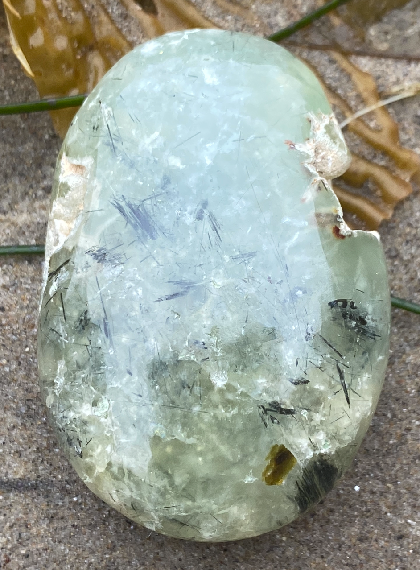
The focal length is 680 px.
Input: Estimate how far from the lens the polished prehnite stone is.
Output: 9.0 cm
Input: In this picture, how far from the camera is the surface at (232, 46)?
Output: 9.8 cm
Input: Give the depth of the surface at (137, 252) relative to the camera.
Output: 9.2 cm
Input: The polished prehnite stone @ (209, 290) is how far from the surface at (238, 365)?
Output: 1.1 cm
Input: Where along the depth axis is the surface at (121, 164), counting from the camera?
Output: 9.4 cm
